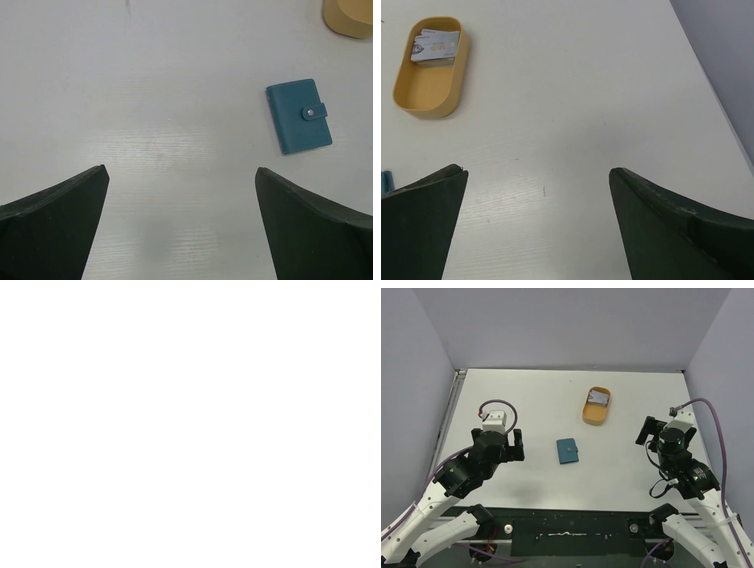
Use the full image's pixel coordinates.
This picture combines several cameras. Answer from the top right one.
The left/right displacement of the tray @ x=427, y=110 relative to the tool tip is one hundred eighty millimetres to the left.
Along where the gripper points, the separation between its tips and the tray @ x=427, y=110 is two hundred twelve millimetres.
